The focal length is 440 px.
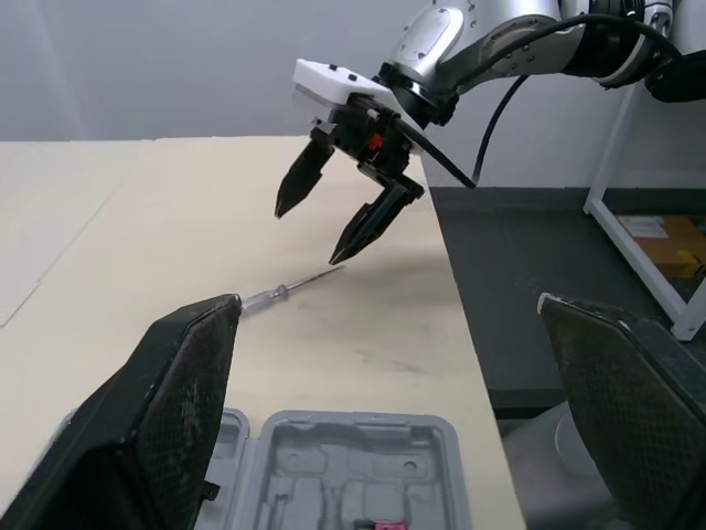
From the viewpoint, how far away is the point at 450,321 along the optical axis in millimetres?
362

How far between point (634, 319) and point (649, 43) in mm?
307

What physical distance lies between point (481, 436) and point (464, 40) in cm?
27.1

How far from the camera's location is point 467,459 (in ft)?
0.890

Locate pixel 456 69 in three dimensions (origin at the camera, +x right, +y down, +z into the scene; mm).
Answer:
(71, -140, 308)

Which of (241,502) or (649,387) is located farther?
(241,502)

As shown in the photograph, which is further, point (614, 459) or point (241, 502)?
point (241, 502)

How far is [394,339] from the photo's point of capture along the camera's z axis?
347 millimetres

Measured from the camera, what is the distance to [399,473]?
10.11 inches

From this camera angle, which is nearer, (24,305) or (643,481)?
(643,481)

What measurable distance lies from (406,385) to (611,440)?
246 mm

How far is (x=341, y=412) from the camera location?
280 mm

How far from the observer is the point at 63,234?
46.3 centimetres

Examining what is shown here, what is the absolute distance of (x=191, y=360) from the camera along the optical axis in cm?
7.1

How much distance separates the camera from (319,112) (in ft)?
0.878

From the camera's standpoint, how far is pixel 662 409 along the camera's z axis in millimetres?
63

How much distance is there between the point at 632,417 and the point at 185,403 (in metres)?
0.072

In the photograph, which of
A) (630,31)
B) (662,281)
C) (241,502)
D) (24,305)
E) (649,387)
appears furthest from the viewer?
(662,281)

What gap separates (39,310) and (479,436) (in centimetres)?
37.8

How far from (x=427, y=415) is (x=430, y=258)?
0.181 m

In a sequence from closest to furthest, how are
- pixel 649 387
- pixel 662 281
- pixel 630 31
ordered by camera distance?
pixel 649 387 < pixel 630 31 < pixel 662 281

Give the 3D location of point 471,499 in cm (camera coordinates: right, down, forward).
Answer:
(6.8, 13.8, 25.3)

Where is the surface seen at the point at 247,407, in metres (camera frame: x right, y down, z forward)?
(-0.075, 0.098, 0.297)
